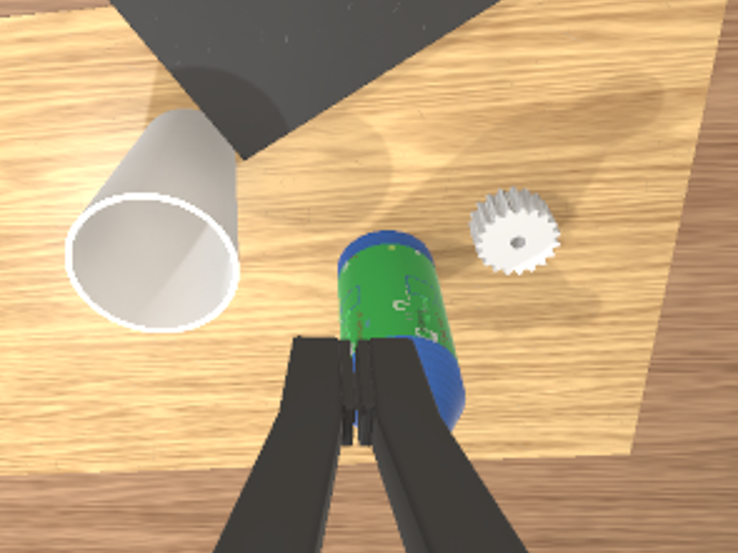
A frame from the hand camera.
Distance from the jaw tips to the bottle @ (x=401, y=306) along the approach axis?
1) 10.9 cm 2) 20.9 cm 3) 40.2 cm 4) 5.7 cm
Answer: 2
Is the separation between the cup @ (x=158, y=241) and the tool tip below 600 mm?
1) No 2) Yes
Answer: 2
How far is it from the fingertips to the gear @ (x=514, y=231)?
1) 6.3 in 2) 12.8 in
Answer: 2
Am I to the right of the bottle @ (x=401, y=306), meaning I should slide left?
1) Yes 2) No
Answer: 2
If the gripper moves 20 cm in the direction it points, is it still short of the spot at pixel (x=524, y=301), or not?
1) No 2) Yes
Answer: 2
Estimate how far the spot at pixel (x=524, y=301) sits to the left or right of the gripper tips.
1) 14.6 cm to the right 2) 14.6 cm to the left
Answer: 1
